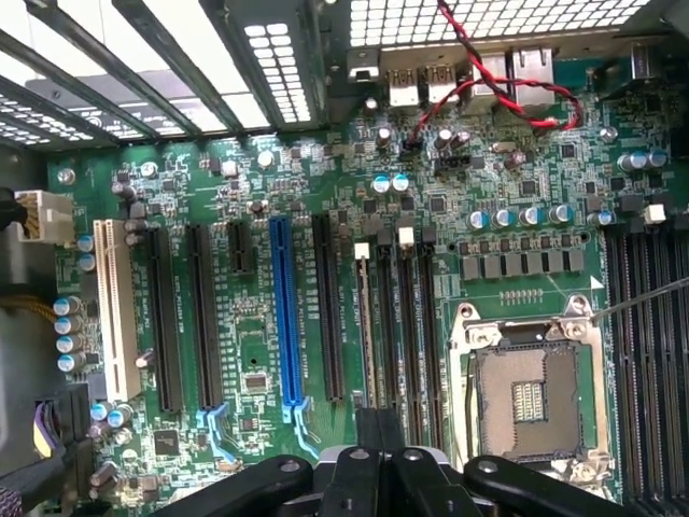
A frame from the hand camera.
quick check: the surface at <16, 487> or the surface at <632, 465> closer to cam?
[A] the surface at <632, 465> [B] the surface at <16, 487>
Answer:
[B]
distance from the surface at <528, 105> to the surface at <16, 487>?
[A] 461 mm [B] 242 mm
Answer:
[B]
What distance separates the surface at <632, 465> from the surface at <136, 50>?
[A] 155 mm [B] 276 mm
Answer:
[B]
Find the distance between the surface at <136, 50> and the camera.
[A] 189 mm [B] 125 mm
Answer:
[B]
